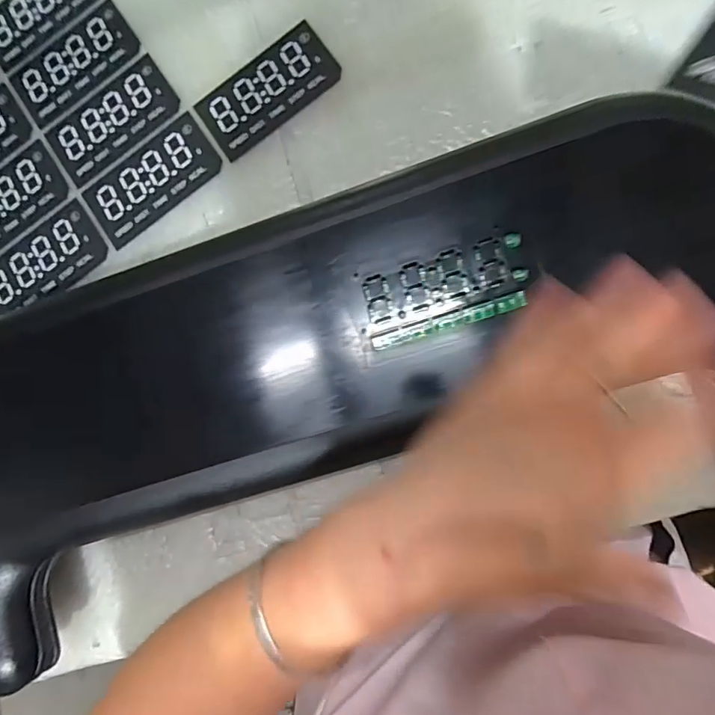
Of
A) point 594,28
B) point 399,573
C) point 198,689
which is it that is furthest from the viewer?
point 594,28

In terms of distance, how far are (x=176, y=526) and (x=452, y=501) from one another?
0.196 m

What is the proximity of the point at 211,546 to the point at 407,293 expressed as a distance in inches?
7.72

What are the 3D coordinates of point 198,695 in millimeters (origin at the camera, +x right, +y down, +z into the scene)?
(-67, 142, 199)

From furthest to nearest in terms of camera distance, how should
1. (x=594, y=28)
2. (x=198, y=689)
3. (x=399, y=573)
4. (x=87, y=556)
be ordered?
(x=87, y=556), (x=594, y=28), (x=198, y=689), (x=399, y=573)

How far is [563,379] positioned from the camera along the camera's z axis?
0.644 ft

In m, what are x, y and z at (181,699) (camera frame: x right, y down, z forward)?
(-0.076, 0.147, 0.203)

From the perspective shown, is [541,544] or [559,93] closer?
[541,544]

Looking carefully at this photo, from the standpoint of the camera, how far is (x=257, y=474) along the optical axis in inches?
9.32

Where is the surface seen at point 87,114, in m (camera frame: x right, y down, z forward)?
(-0.185, -0.167, 0.323)

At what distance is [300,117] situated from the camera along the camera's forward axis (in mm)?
302

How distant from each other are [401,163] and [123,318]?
9.15 inches

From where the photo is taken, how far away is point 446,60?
290 mm

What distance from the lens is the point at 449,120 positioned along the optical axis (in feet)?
0.942

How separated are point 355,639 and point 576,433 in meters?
0.112

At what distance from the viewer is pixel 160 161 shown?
1.026ft

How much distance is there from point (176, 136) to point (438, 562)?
11.87 inches

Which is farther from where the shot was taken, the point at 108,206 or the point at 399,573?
the point at 108,206

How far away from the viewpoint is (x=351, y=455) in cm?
24.2

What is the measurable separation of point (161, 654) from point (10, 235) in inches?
11.43

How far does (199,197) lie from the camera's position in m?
0.308

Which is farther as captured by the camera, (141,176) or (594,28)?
(141,176)

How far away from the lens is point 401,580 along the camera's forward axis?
6.57 inches
